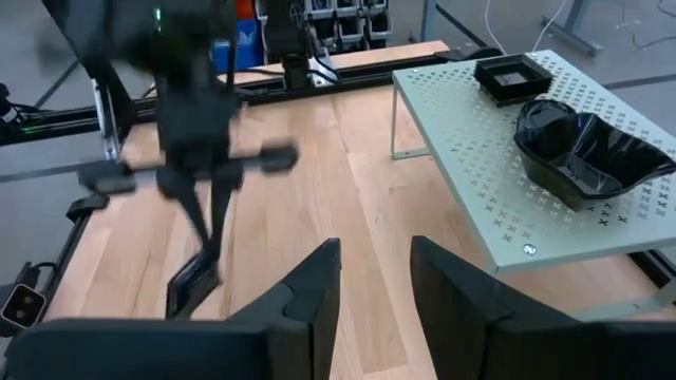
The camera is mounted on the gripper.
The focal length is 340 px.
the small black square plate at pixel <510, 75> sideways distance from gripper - right: 19 centimetres
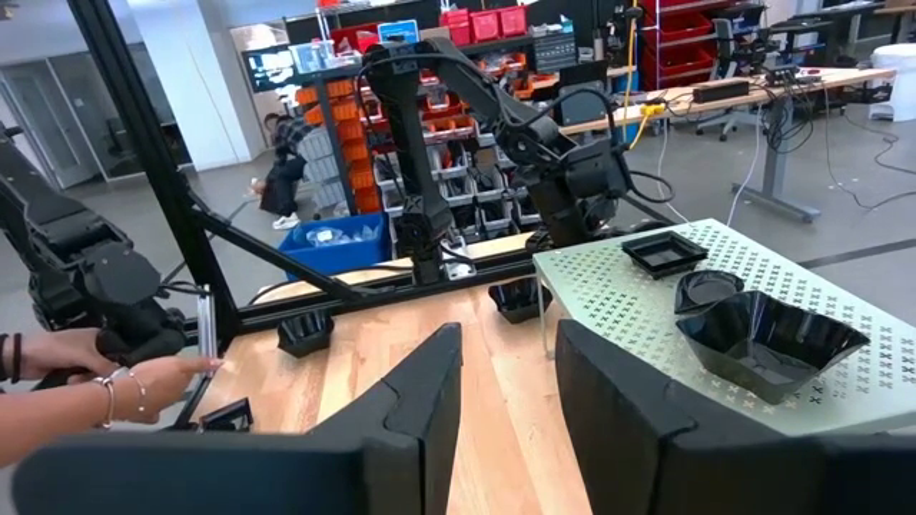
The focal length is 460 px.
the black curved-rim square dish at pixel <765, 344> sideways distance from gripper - right: 22 centimetres
